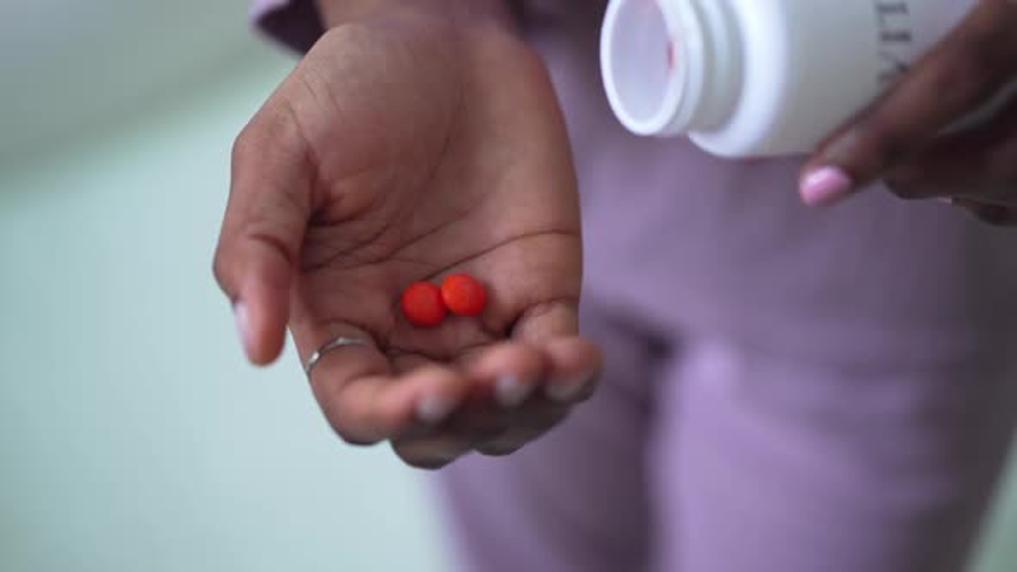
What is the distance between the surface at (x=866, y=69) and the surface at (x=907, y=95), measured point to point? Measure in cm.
1.8 cm.
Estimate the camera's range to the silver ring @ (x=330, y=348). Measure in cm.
34.4 cm.
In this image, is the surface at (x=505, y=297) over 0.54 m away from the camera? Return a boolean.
False
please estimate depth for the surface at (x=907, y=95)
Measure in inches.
12.8 in.
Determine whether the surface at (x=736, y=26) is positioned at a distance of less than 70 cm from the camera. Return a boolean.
True
